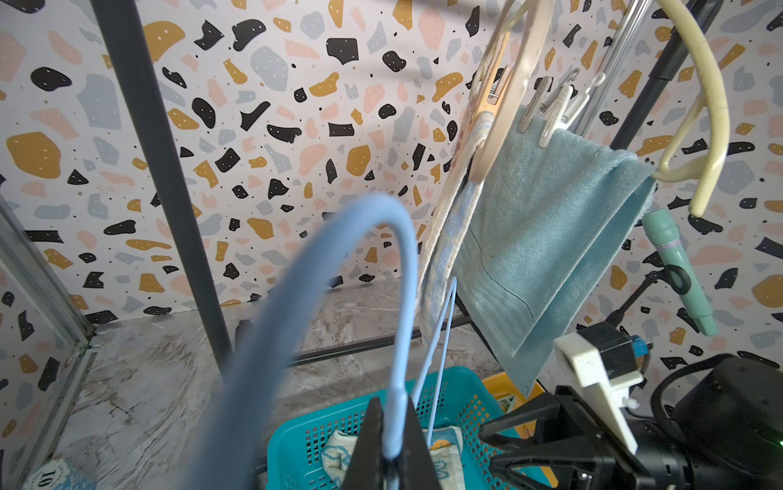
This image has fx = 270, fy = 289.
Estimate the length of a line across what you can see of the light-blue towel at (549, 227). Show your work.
True size ~ 29.4 cm
Edges: (492, 348), (591, 142)
Apparent size = sqrt((591 - 492)**2 + (348 - 142)**2) = 229 px
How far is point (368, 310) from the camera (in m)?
0.716
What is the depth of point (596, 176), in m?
0.278
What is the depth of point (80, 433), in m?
0.431
